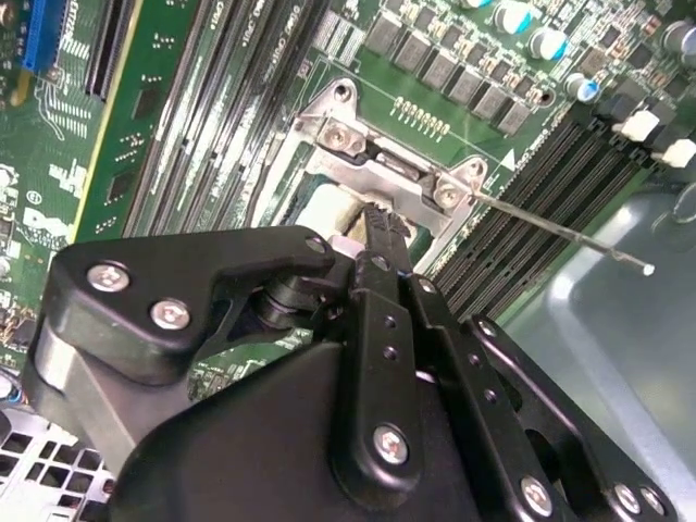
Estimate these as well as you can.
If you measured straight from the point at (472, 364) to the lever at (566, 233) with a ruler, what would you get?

Looks like 4.2 inches.

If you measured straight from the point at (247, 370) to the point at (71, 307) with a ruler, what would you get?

Looks like 6.3 inches.

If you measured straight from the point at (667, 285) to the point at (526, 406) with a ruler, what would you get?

Looks like 3.4 inches.

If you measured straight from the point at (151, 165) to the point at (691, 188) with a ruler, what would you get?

Looks like 7.4 inches.

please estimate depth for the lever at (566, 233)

It's about 6.8 inches away.

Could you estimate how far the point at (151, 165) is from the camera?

I'd say 5.9 inches.

